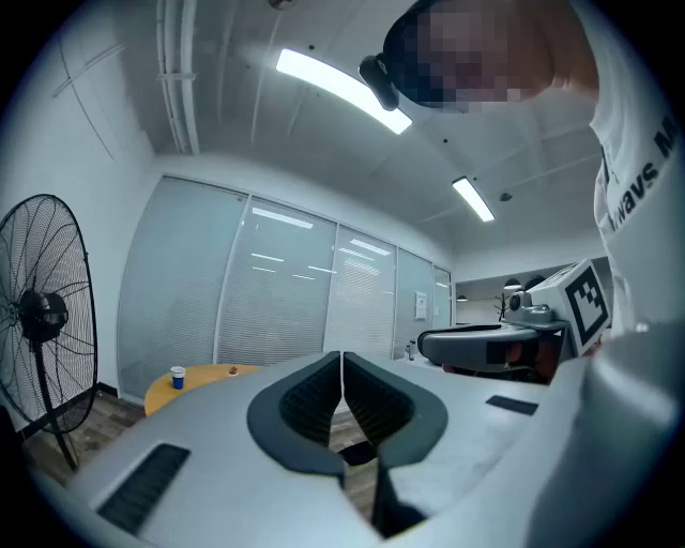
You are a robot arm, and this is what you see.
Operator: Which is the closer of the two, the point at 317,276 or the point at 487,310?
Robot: The point at 317,276.
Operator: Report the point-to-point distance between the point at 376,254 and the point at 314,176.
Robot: 1.45 metres.
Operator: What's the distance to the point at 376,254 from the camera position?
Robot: 2.36 metres.
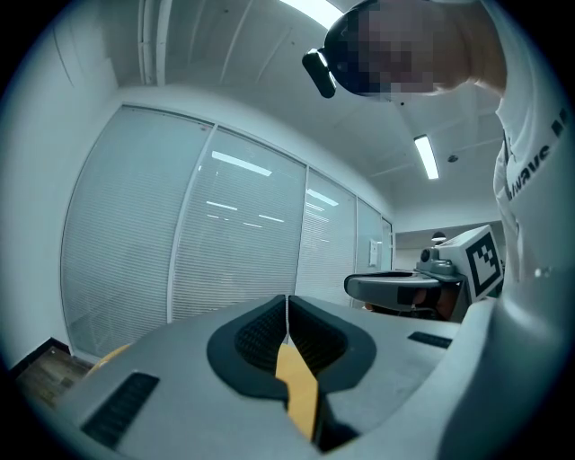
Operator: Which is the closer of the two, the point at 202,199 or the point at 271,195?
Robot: The point at 202,199.
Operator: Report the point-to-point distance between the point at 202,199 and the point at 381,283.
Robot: 1.18 metres.
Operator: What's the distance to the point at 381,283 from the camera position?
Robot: 0.12 metres.
